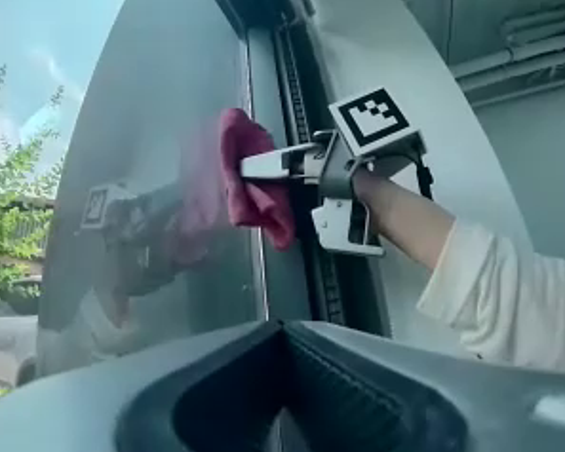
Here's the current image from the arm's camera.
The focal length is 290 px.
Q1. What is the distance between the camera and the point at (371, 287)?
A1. about 0.374 metres

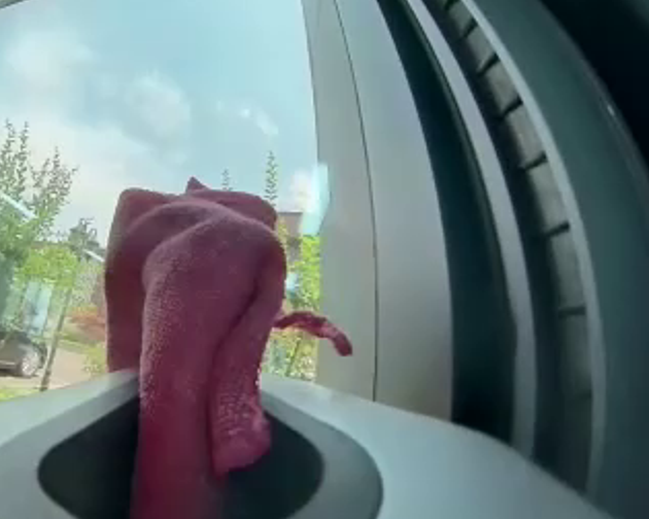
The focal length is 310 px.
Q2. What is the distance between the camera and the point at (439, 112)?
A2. about 0.096 metres

